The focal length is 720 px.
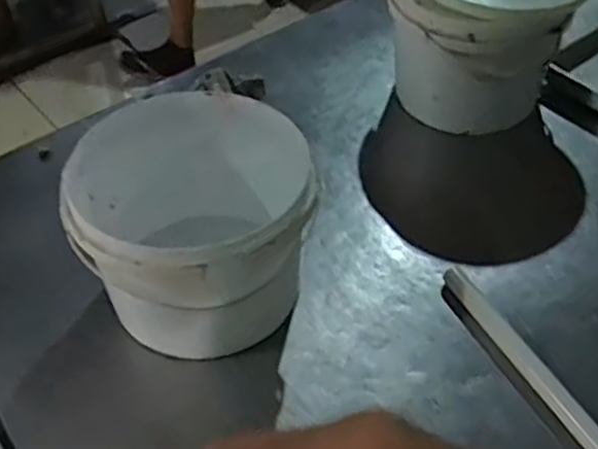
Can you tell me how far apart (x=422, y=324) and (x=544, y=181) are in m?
0.246

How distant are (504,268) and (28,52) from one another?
2099 millimetres

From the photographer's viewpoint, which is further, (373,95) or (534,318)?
(373,95)

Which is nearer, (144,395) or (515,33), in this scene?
(144,395)

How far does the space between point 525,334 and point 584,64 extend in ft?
1.595

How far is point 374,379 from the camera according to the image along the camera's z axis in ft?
2.253

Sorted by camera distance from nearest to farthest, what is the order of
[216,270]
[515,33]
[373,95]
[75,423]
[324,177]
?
[216,270] < [75,423] < [515,33] < [324,177] < [373,95]

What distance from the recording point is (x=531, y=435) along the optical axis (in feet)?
2.128

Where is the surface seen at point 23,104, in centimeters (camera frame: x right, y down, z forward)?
(-86.7, -37.7, 231.2)

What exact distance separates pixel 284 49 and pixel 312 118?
14.3cm

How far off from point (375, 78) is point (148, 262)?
0.529 meters

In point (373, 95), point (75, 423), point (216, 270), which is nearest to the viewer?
point (216, 270)

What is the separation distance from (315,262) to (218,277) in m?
0.206

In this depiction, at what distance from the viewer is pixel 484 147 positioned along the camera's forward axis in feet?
2.880

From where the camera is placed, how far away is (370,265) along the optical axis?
78.7 centimetres

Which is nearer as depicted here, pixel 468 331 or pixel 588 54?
pixel 468 331

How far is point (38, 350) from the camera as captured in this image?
716 millimetres

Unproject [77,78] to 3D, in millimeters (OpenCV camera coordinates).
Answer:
(-746, -491, 2469)

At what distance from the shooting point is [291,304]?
742 millimetres

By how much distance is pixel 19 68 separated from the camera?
7.970 ft

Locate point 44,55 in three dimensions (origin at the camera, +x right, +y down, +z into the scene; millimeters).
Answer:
(-862, -575, 2489)

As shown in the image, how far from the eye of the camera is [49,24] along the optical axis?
8.068 feet

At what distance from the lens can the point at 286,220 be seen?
63.4 cm
